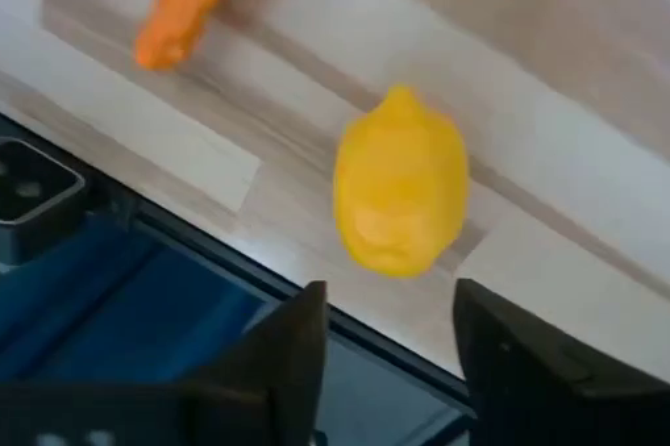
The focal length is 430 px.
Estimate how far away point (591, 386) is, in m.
0.06
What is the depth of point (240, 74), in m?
0.17
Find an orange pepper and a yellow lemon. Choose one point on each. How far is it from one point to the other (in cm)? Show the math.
Orange pepper: pixel (190, 8), depth ≈ 14.1 cm
Yellow lemon: pixel (400, 169), depth ≈ 13.3 cm
Gap in the image plane ≈ 8.9 cm
Depth gap = 14.1 - 13.3 = 0.8 cm
Distance = √(gap in the image plane² + depth gap²) = √(8.9² + 0.8²) = 8.9 cm
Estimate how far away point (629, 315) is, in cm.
19.5
